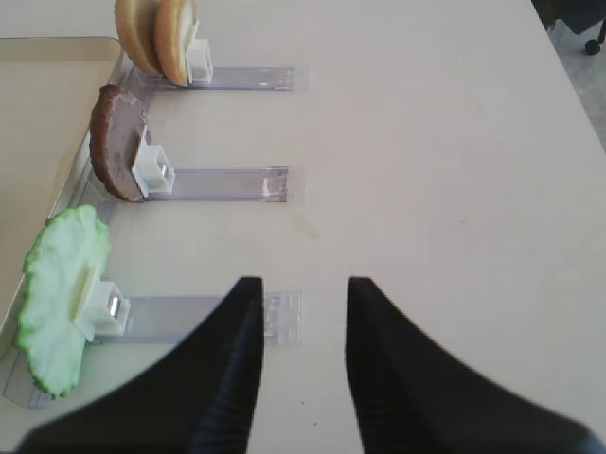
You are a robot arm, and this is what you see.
[request] Which one is more distant from the lens: the point at (x=540, y=39) or the point at (x=291, y=357)?
[reply] The point at (x=540, y=39)
[request] I'd like to know which is nearer the camera: the point at (x=509, y=22) or the point at (x=419, y=267).
[reply] The point at (x=419, y=267)
[request] What is the direct line distance between the point at (x=285, y=307) and the point at (x=419, y=267)?
[reply] 0.109 metres
[request] Of the point at (x=568, y=244) and the point at (x=272, y=36), which sits deeper in the scene?
[reply] The point at (x=272, y=36)
[request] The point at (x=272, y=36) is how far from the point at (x=291, y=357)?
[reply] 0.384 metres
[request] Estimate depth: the point at (x=285, y=307).
[reply] 0.341 metres
[request] Please give distance of the point at (x=568, y=244) from the point at (x=540, y=39).
[reply] 0.285 metres
